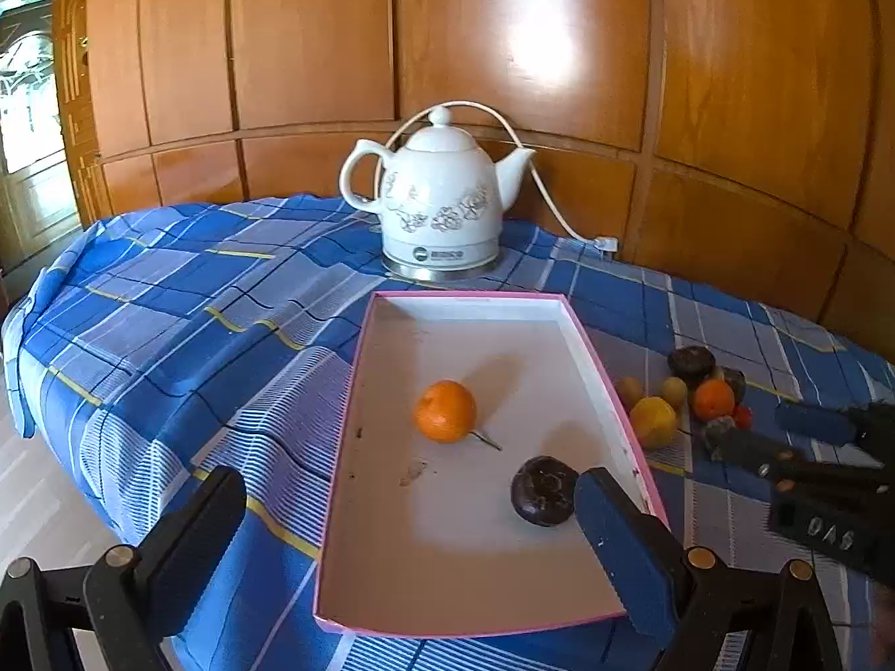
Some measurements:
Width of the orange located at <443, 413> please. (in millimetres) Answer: 40 millimetres
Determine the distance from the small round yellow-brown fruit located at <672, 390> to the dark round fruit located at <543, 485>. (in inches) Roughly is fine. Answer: 7 inches
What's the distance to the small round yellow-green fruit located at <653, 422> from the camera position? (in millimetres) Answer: 262 millimetres
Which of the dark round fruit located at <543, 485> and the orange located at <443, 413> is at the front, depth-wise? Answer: the dark round fruit
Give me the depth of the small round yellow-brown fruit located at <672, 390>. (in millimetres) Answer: 298 millimetres
